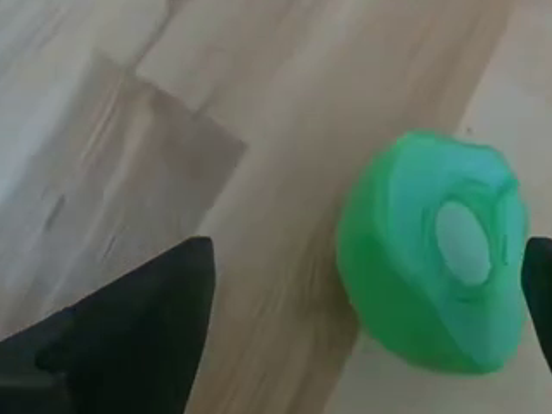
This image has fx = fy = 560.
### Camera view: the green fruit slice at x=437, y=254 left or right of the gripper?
Should be right.

